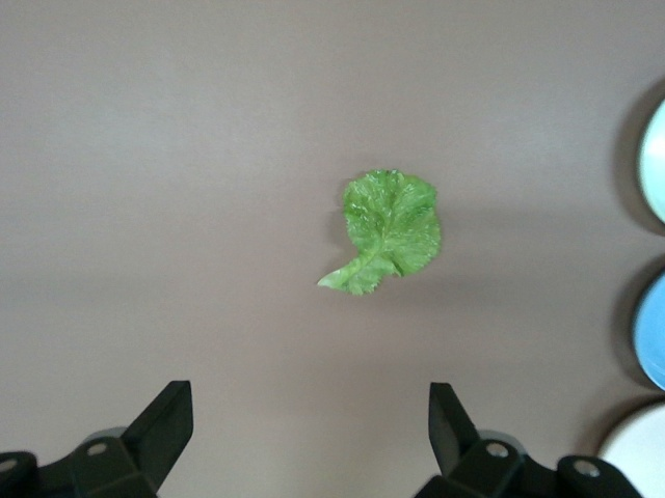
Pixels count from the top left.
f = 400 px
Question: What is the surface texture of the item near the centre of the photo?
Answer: It is crinkled, with visible veins and a slightly glossy look.

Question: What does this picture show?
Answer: It shows a robot gripper's view of a piece of green leaf on a grey surface, with three rounded objects partly visible at the right edge.

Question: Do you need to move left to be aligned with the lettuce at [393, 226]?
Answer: no

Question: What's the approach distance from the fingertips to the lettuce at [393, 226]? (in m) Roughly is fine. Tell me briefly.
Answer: The lettuce at [393, 226] lies ahead of the gripper tips, along the gripper axis, by 0.31m.

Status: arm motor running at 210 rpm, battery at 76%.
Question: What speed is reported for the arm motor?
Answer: The arm motor is reported to be running at 210 rpm.

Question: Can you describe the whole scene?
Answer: A green, crinkled leaf lies near the middle of a plain grey surface. Two black gripper fingers reach in from the bottom edge. Along the right edge, three rounded objects are partly in view: a pale mint one, a blue one and a white one.

